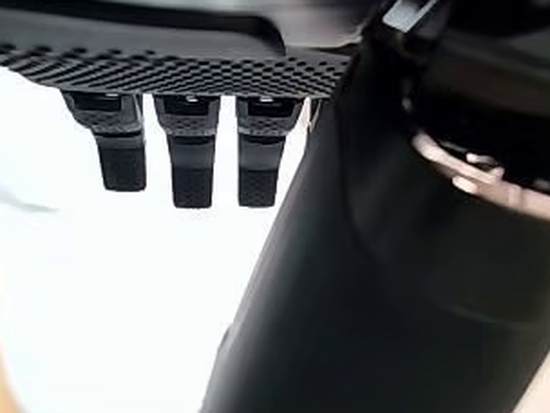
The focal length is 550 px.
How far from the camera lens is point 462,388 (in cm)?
6.9

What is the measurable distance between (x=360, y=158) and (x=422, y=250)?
0.012 metres

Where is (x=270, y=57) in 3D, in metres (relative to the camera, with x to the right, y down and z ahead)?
(-0.001, -0.020, 0.073)

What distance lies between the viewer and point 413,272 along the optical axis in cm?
6.3

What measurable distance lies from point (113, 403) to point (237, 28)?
19.75 inches

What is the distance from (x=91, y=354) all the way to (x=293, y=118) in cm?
43.1

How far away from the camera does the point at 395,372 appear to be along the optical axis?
69 millimetres

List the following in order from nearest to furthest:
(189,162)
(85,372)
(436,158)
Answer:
(436,158), (189,162), (85,372)

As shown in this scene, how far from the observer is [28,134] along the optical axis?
0.517m

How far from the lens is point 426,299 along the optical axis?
0.064 metres

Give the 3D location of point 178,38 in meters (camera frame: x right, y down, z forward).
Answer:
(-0.012, -0.021, 0.069)

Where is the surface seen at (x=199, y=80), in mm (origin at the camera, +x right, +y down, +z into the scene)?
(-12, -20, 87)

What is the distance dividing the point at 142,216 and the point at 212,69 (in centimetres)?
45.0

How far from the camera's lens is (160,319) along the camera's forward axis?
50.3 cm

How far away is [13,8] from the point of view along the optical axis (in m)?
0.062

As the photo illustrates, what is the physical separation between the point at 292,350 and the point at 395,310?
1.5 cm

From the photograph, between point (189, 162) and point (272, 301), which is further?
point (189, 162)

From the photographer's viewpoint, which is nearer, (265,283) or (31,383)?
(265,283)

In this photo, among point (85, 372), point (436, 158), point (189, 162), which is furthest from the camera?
point (85, 372)

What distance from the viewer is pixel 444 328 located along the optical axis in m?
0.065

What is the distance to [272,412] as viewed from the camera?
0.247 feet

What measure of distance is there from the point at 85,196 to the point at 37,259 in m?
0.077

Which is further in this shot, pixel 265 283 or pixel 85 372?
pixel 85 372
